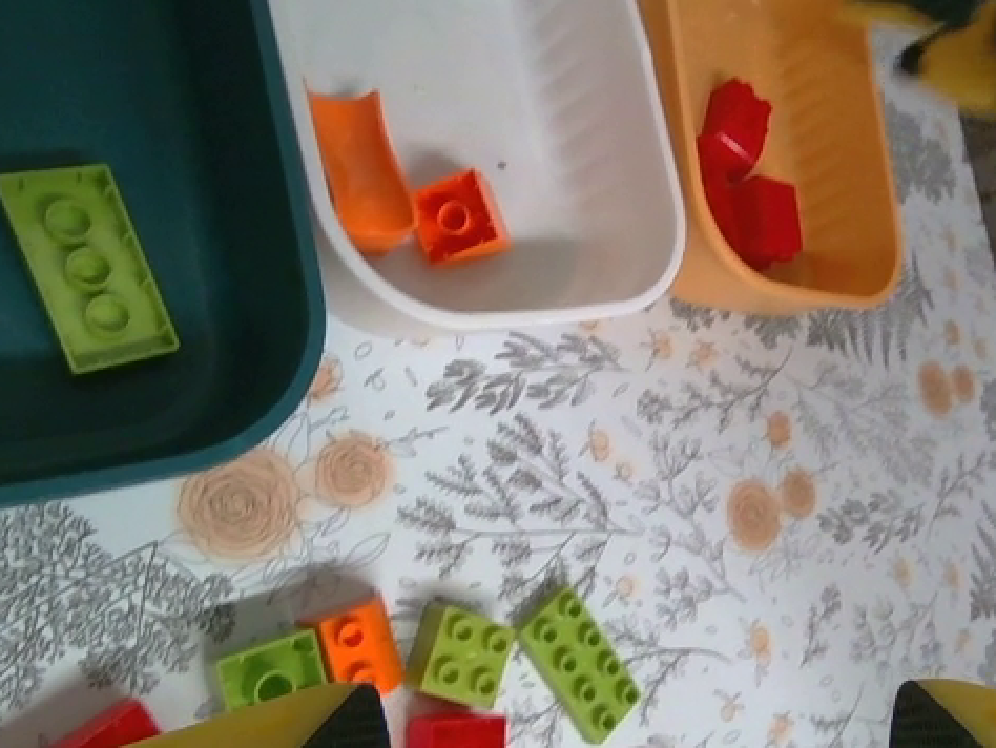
### If the picture loses rows of pixels from its top, does the orange lego at [459, 225] outlast the orange brick at [360, 652]?
A. no B. yes
A

### If the photo were a map with north at the top, would the orange lego at [459, 225] be south of the orange brick at [360, 652]?
A. yes B. no
B

### If a rail moved the gripper sideways until it reached the orange lego at [459, 225], would it carry the gripper right or left in the camera image?
A. right B. left
B

### If this image were rotated 180 degrees, which side of the orange brick at [360, 652] would the gripper be on, left or right?
A. right B. left
B

### To nudge the orange brick at [360, 652] with the gripper, which way should the gripper head, left or right, from the camera's view?
A. left B. right
A

